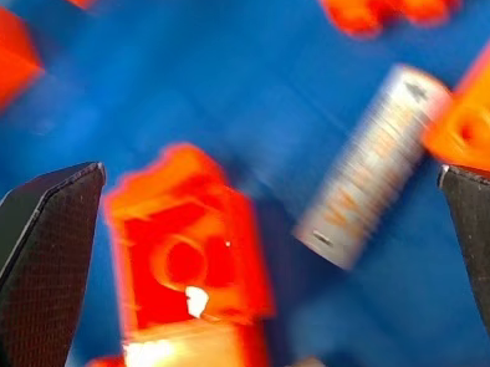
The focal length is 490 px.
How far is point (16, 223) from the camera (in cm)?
7.0
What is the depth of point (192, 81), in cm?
14.9
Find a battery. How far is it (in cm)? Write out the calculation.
Position in the image: (368, 176)
Edges: (320, 254), (430, 75)
Size in pixels = sqrt((430 - 320)^2 + (254 - 75)^2) = 210 px
Physical size: about 4.6 cm
Depth = focal length * physical size / size in pixels = 490 * 4.6 / 210 = 10.7 cm
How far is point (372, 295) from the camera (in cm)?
11.1
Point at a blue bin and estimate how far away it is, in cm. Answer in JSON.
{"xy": [224, 59], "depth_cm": 14.5}
